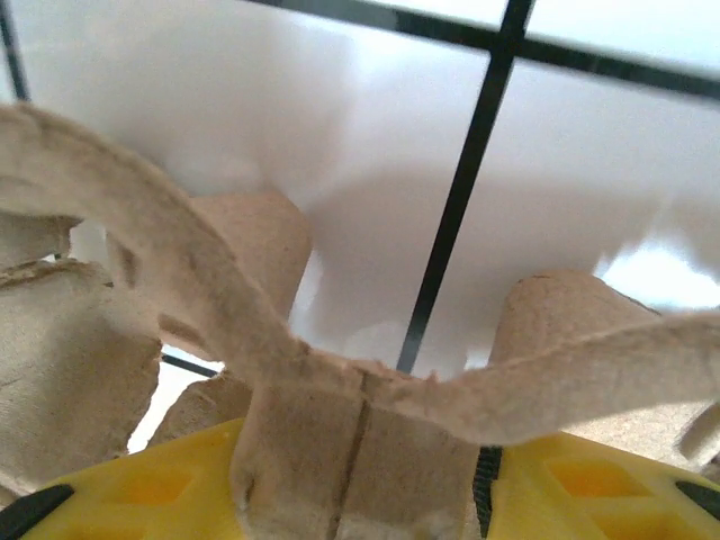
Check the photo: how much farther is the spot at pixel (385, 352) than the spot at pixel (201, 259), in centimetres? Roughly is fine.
5 cm
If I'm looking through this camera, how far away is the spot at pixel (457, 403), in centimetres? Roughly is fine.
6 cm
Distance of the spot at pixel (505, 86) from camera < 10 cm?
yes
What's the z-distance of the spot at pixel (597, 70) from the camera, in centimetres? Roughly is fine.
7 cm
